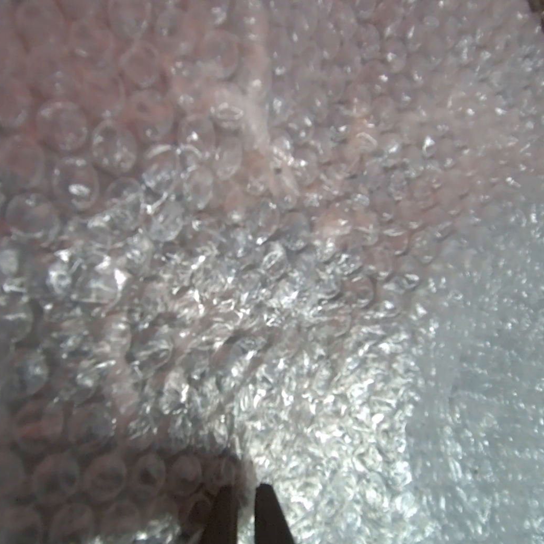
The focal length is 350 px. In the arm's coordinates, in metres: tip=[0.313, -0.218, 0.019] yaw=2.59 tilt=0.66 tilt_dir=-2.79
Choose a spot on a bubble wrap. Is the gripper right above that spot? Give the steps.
Bubble wrap: pixel (152, 253)
Spot straight below the gripper: (239, 497)
Gap right in the picture: about -0.024 m
Gap up in the picture: about 0.062 m
Picture right, in the arm's axes = (cos(yaw), sin(yaw)) = (cos(2.59), sin(2.59)) = (-0.852, 0.524)
Picture up, in the arm's axes = (-sin(yaw), cos(yaw)) = (-0.524, -0.852)
Move = gap right * picture right + gap up * picture up = -0.024 * (-0.852, 0.524) + 0.062 * (-0.524, -0.852) = (-0.012, -0.065) m
Target = tip + move = (0.313, -0.218) + (-0.012, -0.065) = (0.301, -0.283) m
Distance to move = sqrt((-0.012)^2 + (-0.065)^2) = 0.066 m
Lined up (within 0.02 m)? 0.066 >= 0.02, so no
